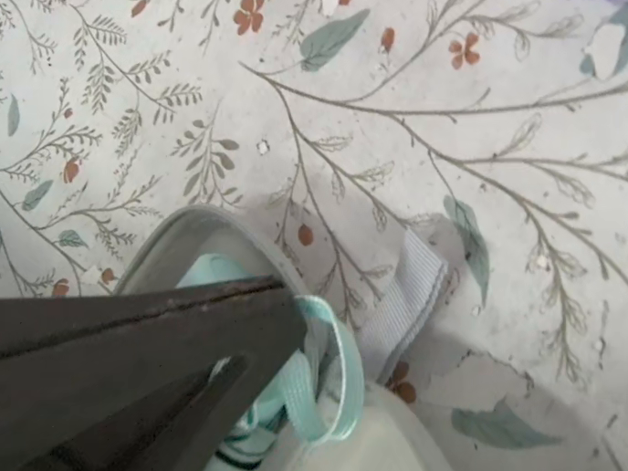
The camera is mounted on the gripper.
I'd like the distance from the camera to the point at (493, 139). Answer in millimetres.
I'd estimate 183 millimetres.
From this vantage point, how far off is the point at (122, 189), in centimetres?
That's 29.7 centimetres.
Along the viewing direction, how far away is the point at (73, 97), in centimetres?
34.5 centimetres.
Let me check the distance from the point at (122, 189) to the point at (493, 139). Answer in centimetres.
Just about 17.8 centimetres.
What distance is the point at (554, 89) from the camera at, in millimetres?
I'd estimate 174 millimetres.
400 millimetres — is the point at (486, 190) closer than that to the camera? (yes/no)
Yes
